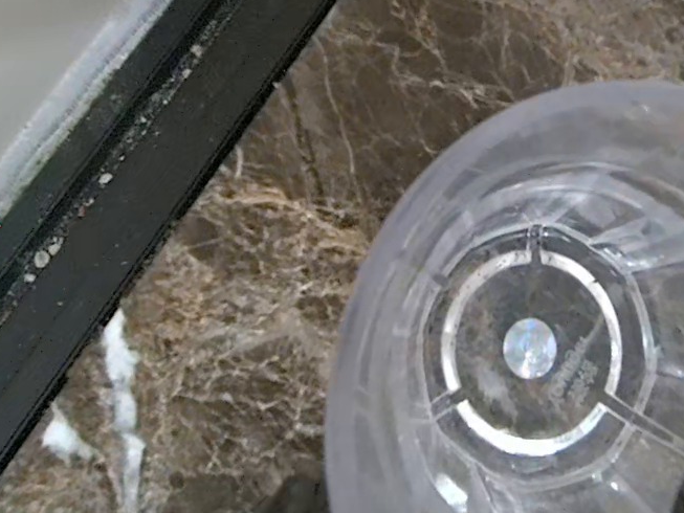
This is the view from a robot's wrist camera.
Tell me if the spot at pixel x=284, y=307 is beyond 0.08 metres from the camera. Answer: Yep.
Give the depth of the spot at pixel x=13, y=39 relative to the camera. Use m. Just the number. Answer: 0.202
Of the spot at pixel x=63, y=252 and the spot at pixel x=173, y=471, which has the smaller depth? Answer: spot at pixel x=173, y=471
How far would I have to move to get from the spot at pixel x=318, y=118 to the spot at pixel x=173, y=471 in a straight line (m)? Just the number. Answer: 0.084
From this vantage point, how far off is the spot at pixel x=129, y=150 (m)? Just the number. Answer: 0.240
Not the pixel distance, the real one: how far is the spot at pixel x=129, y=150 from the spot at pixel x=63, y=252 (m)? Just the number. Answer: 0.034
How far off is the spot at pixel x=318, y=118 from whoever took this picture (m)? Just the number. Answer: 0.186
